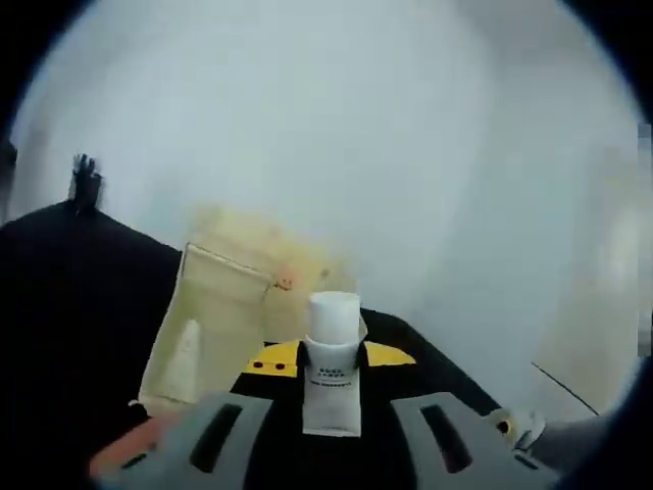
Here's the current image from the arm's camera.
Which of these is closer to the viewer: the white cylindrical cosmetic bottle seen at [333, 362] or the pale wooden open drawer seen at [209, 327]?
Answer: white cylindrical cosmetic bottle
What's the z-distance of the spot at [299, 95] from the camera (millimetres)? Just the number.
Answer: 417
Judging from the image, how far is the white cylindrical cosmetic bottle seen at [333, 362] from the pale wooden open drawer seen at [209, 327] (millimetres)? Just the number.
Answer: 245
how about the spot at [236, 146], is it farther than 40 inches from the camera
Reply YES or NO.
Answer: NO
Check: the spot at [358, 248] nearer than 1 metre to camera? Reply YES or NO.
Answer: YES
